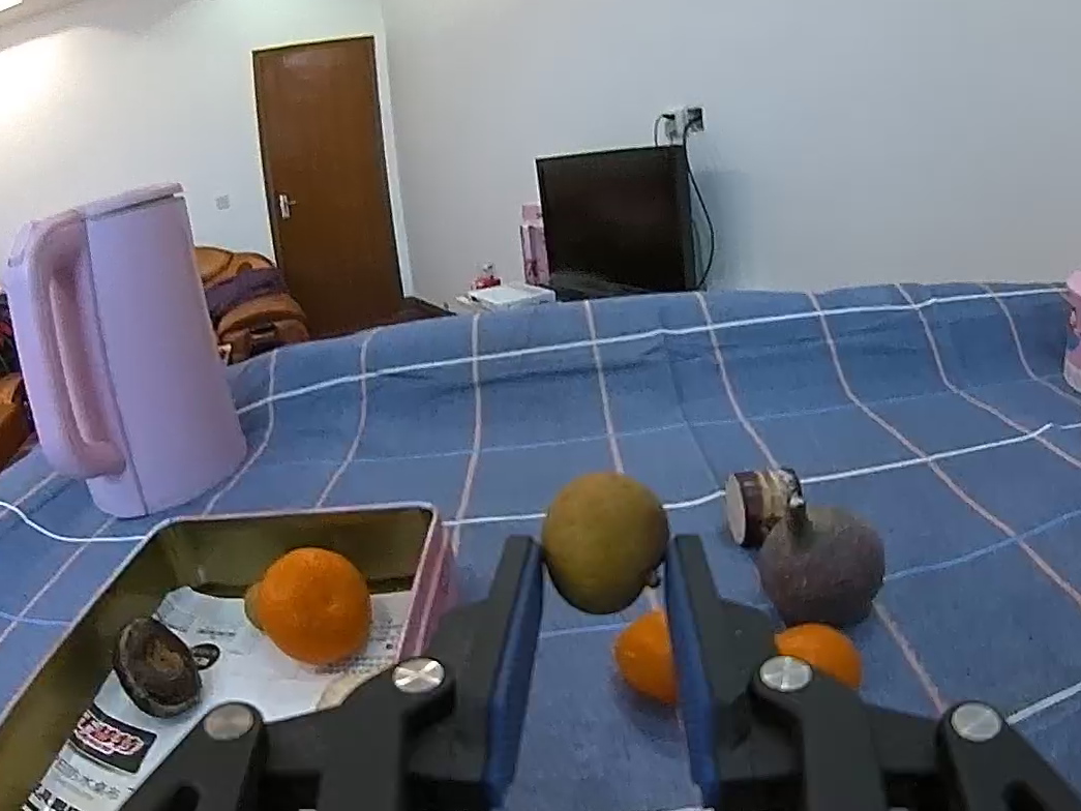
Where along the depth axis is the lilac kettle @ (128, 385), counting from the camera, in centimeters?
The depth is 32.5 cm.
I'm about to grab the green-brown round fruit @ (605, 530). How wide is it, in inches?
I'd say 0.9 in.
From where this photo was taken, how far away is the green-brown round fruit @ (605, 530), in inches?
4.5 in.
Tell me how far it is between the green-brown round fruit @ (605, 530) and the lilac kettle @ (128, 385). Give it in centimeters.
The distance is about 37.2 cm.
